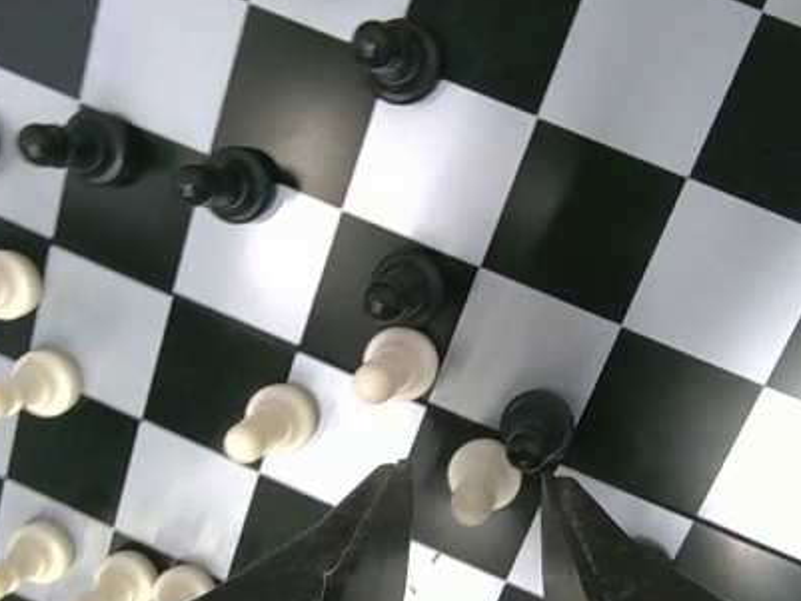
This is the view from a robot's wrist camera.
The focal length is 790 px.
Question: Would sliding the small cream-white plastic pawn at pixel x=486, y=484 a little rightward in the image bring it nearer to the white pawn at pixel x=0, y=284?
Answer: no

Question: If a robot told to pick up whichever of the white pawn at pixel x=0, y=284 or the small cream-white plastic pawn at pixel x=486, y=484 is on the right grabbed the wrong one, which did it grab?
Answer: the white pawn

